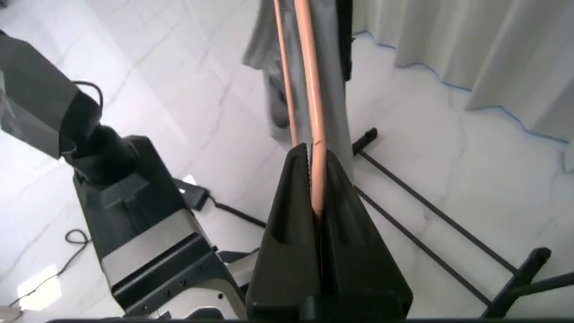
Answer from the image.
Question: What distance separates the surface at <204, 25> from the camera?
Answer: 2.01m, roughly.

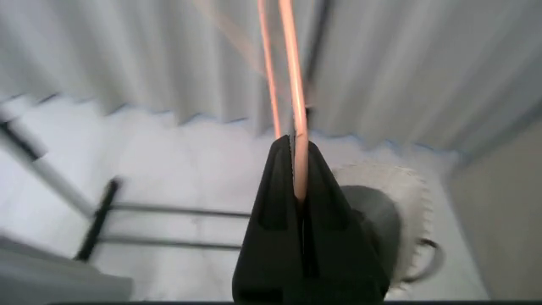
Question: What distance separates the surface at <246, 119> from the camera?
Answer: 1.54m, roughly.

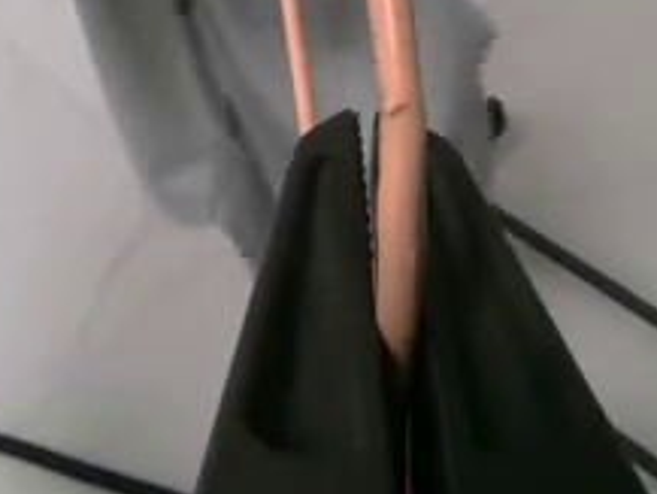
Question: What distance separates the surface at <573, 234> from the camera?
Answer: 1.21m, roughly.

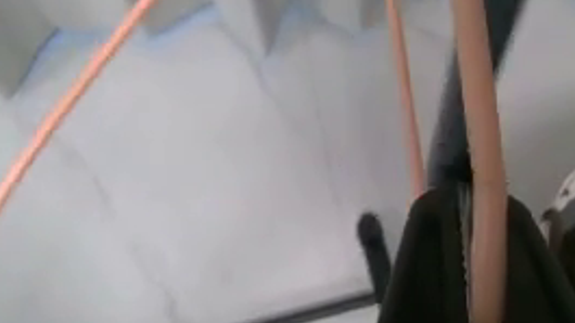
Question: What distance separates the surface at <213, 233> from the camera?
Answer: 1.16m, roughly.

